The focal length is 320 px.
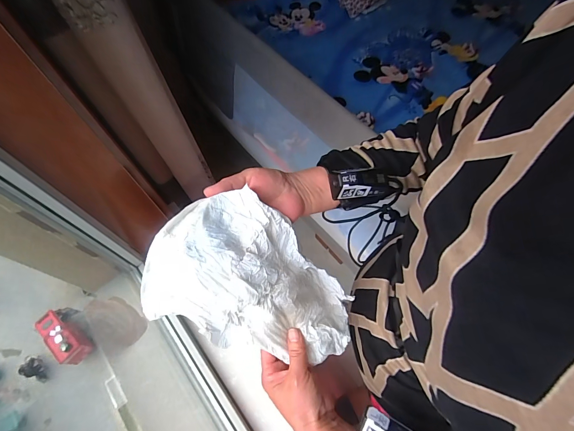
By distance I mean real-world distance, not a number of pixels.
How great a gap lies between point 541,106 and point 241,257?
0.906 feet

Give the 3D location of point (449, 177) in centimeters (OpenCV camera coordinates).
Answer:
(13.9, -3.3, 27.0)

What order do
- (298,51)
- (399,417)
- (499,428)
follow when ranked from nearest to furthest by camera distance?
(499,428)
(399,417)
(298,51)

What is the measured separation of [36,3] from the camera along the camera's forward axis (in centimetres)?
47.7

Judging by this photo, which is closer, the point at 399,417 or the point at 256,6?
the point at 399,417

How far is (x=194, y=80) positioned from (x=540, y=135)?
107.1 centimetres

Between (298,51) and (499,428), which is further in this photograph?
(298,51)

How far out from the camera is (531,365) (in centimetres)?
19.5

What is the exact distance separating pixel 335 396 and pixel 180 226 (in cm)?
103.5

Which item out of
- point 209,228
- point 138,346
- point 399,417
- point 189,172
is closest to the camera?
point 209,228

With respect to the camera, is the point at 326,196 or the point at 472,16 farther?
the point at 472,16

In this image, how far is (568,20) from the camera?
0.20m

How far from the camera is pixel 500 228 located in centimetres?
21.4

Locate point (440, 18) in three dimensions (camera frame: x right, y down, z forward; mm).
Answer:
(665, -852, 1374)

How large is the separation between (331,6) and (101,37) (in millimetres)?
1205

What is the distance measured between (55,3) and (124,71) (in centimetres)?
14.7

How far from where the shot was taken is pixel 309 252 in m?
1.37

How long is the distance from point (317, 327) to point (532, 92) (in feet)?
1.03

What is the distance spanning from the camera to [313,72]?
3.993 feet

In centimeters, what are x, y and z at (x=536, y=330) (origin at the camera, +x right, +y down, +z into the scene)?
(15.2, 7.0, 19.3)

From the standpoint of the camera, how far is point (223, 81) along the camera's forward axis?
1.02 meters

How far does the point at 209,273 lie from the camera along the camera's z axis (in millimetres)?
323

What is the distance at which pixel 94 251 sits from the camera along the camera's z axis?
645 mm
